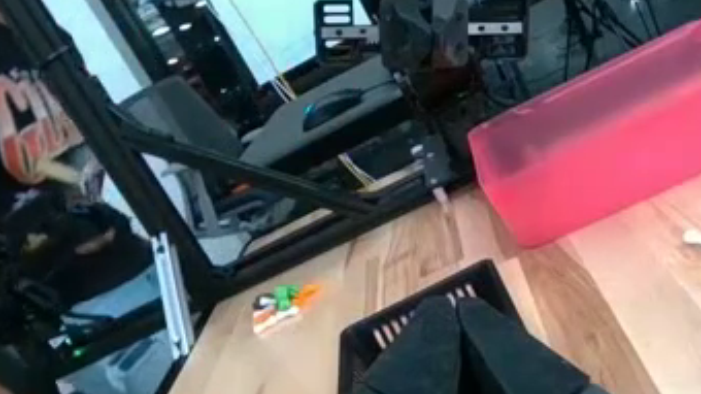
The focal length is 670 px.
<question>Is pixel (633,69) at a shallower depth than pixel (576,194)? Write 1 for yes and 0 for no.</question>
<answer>0</answer>
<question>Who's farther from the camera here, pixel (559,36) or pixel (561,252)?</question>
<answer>pixel (559,36)</answer>
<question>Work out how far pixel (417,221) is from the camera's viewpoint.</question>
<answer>about 72.8 centimetres</answer>
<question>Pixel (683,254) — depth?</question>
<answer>about 42.2 centimetres</answer>
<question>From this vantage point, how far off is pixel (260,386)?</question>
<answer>about 56.9 centimetres</answer>
